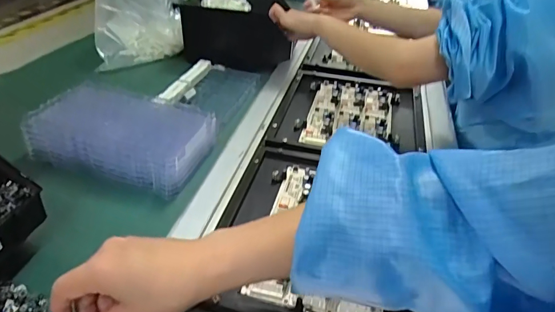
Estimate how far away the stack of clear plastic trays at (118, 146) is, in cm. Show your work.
Endpoints: (30, 112), (200, 164)
Physical size ≈ 24.2 cm
Size in pixels = √((200 - 30)² + (164 - 112)²) = 178 px
Focal length ≈ 400 px
Distance = focal length · physical size / size in pixels = 400 · 24.2 / 178 = 54.4 cm
